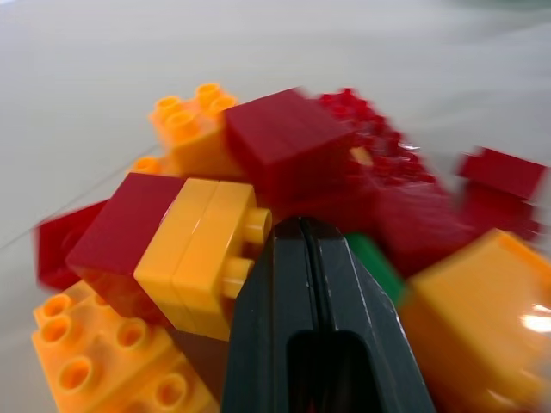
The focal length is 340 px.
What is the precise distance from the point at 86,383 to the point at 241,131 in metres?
0.080

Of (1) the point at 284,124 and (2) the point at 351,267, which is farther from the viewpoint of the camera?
(1) the point at 284,124

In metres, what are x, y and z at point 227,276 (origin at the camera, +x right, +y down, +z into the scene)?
(-0.011, 0.016, 0.079)

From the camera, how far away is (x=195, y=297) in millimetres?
78

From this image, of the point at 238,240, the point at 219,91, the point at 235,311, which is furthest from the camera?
the point at 219,91

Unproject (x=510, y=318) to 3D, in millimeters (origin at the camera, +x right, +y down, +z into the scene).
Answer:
(53, 25, 75)

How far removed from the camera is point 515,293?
0.079 metres

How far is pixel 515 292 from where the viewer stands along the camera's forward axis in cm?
7.9

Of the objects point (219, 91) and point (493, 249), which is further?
point (219, 91)

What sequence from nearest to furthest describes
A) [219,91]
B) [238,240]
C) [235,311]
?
1. [235,311]
2. [238,240]
3. [219,91]

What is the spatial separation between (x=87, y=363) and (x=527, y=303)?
0.361 feet

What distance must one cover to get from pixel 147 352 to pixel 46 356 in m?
0.030

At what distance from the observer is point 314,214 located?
0.101m

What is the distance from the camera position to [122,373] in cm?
8.8

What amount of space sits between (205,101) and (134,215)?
6.0 centimetres

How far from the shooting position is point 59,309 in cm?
10.7

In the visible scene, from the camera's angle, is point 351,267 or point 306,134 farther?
point 306,134

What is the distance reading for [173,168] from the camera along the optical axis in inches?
4.91

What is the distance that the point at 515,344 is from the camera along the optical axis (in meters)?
0.071

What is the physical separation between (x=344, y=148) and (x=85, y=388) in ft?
0.309

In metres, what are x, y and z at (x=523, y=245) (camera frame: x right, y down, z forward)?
(0.066, 0.010, 0.090)

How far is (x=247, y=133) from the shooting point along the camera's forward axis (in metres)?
0.101
